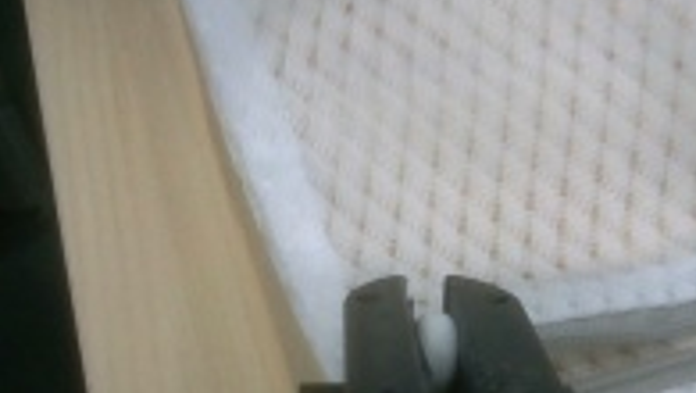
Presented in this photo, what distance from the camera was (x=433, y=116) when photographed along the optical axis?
15.3cm

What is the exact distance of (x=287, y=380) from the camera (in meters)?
0.14

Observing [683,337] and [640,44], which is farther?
[640,44]

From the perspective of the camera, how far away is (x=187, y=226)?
0.525 ft

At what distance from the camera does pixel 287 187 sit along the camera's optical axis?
15.4cm

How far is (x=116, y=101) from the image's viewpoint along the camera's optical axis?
0.571ft

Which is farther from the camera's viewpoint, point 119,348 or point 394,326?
point 119,348

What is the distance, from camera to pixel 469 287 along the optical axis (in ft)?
0.32

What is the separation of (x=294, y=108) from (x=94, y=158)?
46 mm

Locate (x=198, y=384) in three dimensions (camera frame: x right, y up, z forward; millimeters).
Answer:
(-29, -36, 147)

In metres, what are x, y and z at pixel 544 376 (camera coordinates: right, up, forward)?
(0.020, -0.018, 0.077)

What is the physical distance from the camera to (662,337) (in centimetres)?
12.4

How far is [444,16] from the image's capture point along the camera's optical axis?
162 millimetres

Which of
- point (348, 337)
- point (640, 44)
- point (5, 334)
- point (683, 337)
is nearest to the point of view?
point (348, 337)

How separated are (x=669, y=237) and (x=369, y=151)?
0.06 metres

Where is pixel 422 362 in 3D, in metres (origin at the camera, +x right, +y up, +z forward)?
(0.008, -0.018, 0.082)

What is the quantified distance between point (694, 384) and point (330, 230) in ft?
0.23

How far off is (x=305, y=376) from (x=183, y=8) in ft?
0.28

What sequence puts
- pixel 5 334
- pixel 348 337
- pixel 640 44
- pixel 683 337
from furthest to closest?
pixel 5 334 > pixel 640 44 > pixel 683 337 > pixel 348 337

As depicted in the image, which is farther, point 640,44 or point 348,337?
point 640,44

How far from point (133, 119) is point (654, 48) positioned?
4.25 inches

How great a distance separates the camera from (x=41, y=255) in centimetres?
22.7

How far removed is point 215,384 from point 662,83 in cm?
10.3
